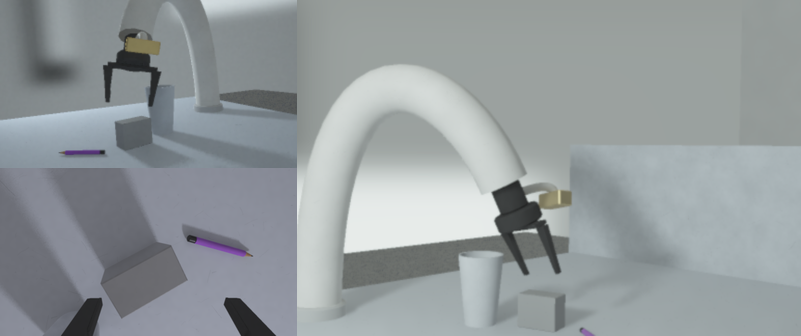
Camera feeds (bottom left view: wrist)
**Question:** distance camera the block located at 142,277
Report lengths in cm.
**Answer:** The estimated depth of the block located at 142,277 from the camera is 12.7 centimetres.

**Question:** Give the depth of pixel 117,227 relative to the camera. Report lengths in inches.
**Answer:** Pixel 117,227 sits 6.6 inches from the camera.

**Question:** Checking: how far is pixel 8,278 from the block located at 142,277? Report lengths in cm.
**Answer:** The straight-line distance between pixel 8,278 and the block located at 142,277 is 13.1 centimetres.

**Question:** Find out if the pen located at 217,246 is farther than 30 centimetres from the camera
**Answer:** no

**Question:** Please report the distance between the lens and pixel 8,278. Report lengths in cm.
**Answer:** From the viewpoint of this photo, pixel 8,278 is 15.4 centimetres away.

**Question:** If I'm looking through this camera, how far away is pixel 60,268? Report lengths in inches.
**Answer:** The depth of pixel 60,268 is 6.4 inches.

